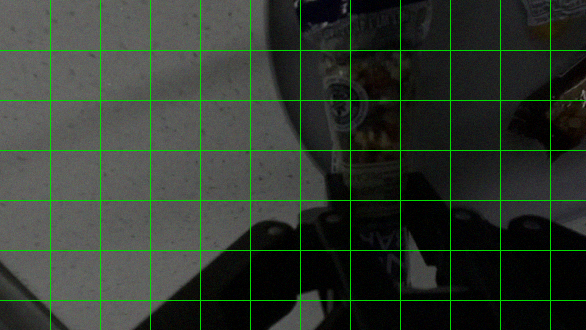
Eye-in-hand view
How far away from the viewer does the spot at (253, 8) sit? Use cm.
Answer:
19.0
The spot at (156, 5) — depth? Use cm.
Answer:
18.7
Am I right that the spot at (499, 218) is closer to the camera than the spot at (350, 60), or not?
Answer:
no
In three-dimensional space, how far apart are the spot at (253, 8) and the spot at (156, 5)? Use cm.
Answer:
4.5
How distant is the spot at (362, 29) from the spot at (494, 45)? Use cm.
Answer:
10.9
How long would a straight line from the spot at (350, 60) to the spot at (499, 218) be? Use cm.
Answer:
17.5
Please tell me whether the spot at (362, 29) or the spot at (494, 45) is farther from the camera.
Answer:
spot at (494, 45)
